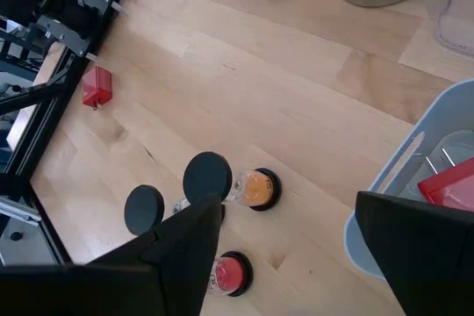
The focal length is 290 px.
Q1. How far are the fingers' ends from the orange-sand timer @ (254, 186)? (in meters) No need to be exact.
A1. 0.17

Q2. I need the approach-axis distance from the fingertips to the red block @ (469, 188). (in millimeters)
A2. 82

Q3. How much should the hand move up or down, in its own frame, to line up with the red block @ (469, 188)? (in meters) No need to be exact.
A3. 0.03 down

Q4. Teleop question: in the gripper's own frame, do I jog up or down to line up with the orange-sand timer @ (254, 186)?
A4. down

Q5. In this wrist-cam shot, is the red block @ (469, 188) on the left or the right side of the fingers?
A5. right

